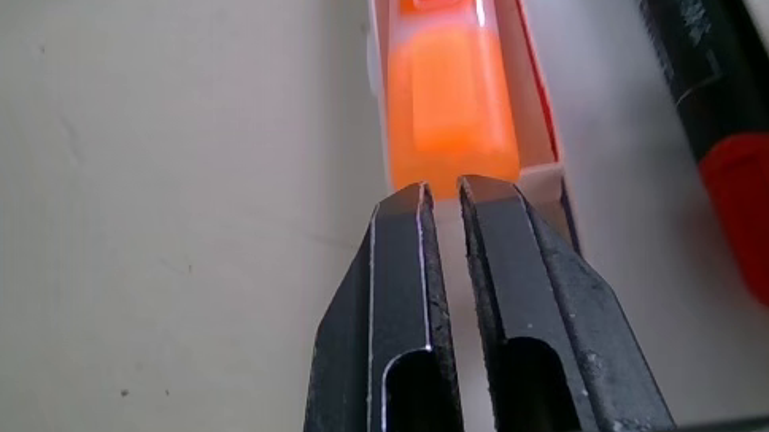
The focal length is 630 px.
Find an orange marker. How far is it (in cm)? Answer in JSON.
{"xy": [448, 97], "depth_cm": 13.0}
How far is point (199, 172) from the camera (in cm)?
16.1
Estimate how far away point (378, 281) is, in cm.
7.5
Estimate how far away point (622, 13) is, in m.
0.16
